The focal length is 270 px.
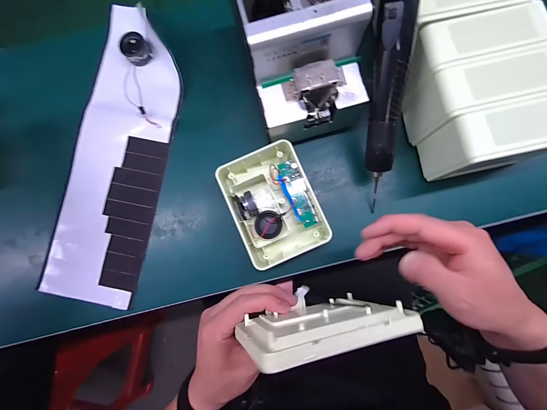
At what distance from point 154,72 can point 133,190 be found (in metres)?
0.18

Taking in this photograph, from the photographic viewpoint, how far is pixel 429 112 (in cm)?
32.4

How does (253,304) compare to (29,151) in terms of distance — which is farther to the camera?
(29,151)

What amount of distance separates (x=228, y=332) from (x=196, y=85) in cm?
33.7

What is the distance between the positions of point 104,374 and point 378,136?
99.2 centimetres

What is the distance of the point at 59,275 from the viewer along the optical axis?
1.298 feet

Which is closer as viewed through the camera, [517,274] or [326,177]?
[326,177]

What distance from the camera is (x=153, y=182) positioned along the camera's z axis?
1.277 feet

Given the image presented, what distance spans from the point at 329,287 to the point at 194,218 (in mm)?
250

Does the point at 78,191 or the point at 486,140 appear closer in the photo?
the point at 486,140

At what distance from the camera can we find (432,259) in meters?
0.20

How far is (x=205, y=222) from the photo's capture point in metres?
0.39

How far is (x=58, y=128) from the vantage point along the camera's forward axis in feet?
1.51

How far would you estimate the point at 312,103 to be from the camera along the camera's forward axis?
31.1cm

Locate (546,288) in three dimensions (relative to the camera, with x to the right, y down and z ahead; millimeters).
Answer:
(674, 207, 665)

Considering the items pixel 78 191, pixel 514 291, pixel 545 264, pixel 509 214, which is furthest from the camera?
pixel 545 264

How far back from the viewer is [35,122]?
433mm

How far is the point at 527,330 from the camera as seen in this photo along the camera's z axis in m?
0.22

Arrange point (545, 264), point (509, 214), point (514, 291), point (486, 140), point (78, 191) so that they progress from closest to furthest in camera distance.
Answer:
1. point (514, 291)
2. point (486, 140)
3. point (509, 214)
4. point (78, 191)
5. point (545, 264)

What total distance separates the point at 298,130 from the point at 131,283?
1.035ft

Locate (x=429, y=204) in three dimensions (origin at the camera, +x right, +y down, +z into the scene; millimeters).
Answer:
(218, -1, 377)

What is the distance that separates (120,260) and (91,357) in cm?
54.4

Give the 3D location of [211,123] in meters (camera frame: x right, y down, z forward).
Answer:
(-0.090, -0.120, 0.395)
